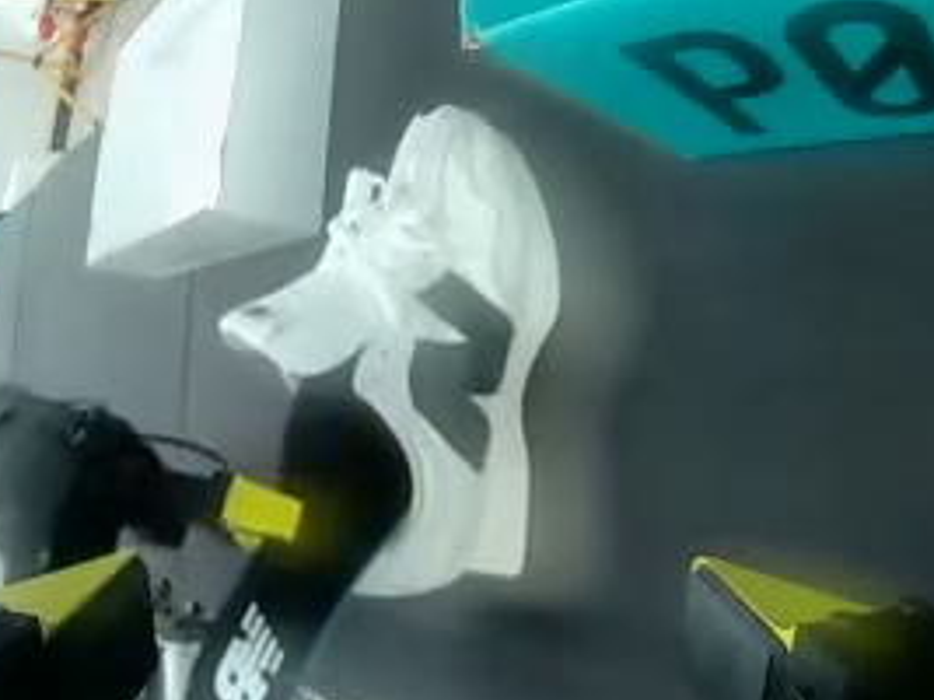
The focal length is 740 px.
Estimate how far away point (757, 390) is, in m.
0.319
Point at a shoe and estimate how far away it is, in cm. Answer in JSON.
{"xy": [432, 285], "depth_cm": 39.9}
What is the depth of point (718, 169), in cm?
34.5
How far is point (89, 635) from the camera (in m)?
0.088
